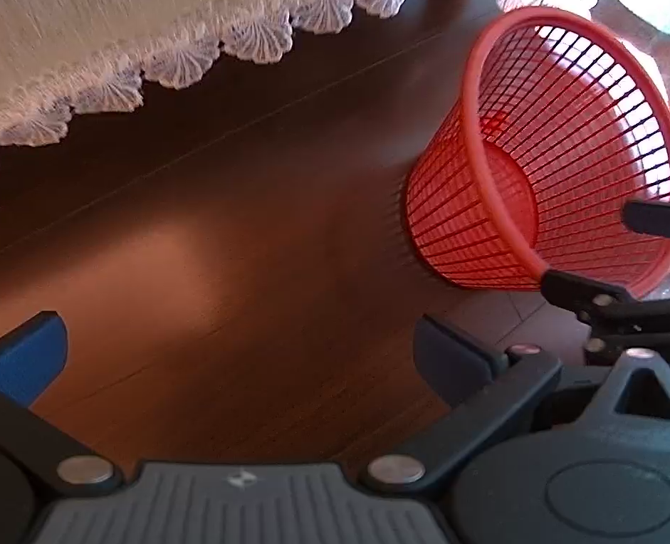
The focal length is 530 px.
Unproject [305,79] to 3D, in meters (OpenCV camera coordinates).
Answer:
(-0.024, -0.172, 0.461)

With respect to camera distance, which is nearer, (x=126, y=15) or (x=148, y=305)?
(x=126, y=15)

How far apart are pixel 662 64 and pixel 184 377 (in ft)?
2.056

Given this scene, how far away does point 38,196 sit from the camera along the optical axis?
0.395m

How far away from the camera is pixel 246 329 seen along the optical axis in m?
0.427

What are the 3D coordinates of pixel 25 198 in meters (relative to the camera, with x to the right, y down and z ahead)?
(-0.256, -0.056, 0.392)

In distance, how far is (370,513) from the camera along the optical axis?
0.194ft

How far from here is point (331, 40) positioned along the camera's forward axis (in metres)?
0.473

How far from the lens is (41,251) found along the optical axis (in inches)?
15.42

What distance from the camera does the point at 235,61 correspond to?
44.4cm

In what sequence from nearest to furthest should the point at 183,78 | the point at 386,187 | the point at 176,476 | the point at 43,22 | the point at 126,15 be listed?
1. the point at 176,476
2. the point at 43,22
3. the point at 126,15
4. the point at 183,78
5. the point at 386,187

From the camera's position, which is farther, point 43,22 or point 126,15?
point 126,15

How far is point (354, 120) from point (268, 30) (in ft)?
0.559

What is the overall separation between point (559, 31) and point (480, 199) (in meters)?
0.176

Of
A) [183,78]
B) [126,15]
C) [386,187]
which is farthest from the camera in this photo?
[386,187]

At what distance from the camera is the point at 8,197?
38.7 centimetres

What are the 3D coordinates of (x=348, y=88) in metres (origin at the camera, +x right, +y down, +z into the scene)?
(0.015, -0.166, 0.471)

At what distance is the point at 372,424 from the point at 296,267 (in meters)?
0.148

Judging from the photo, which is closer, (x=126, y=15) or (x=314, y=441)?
(x=126, y=15)

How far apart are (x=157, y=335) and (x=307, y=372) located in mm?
124

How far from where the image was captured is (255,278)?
43.3 centimetres

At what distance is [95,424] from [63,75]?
27.1 centimetres

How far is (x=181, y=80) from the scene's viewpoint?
1.045 feet
